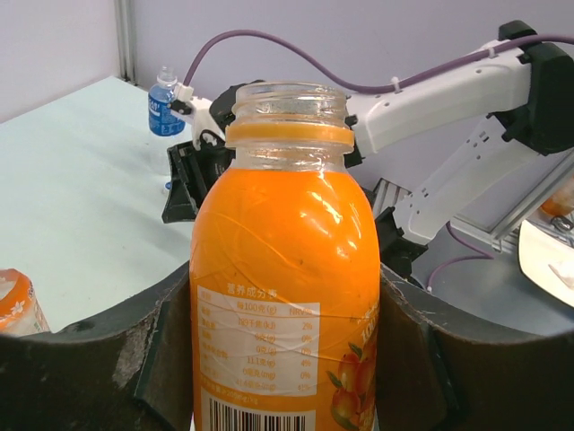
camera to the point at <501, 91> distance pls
Around 35.1 cm.
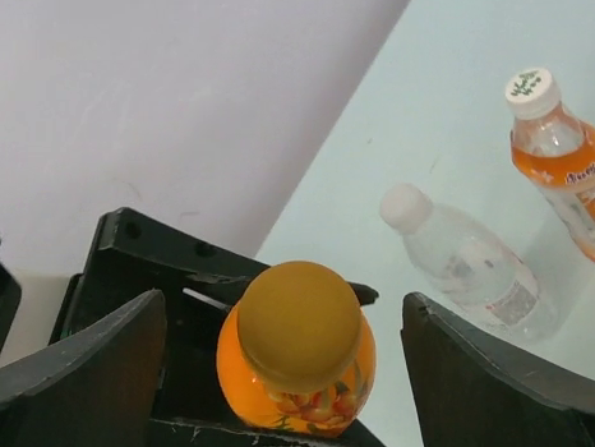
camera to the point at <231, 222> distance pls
Around 86.7 cm.
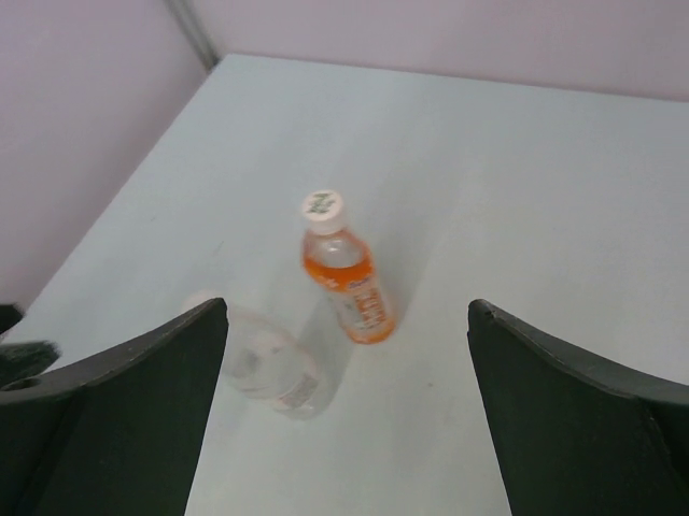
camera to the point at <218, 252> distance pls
Around 57.8 cm.
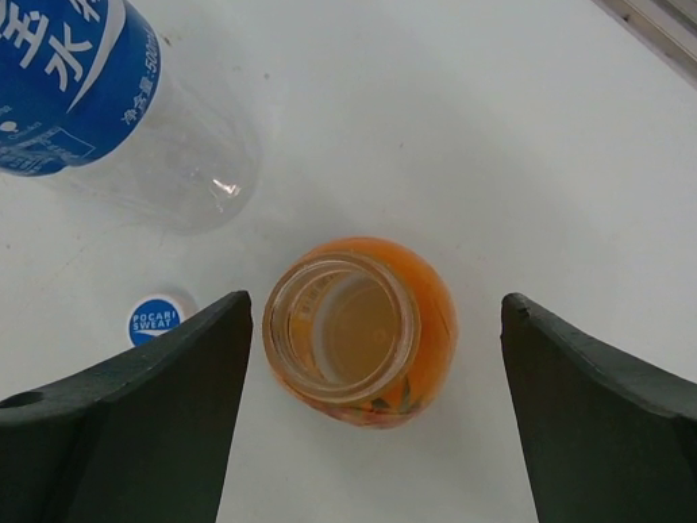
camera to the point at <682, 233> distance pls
Around 22.6 cm.
